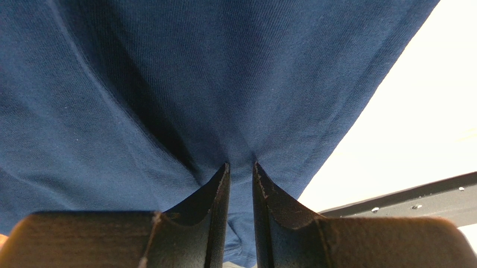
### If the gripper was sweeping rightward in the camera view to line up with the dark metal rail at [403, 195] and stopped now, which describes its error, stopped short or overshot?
Stopped short.

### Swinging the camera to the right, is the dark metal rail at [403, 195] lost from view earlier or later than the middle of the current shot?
Later.

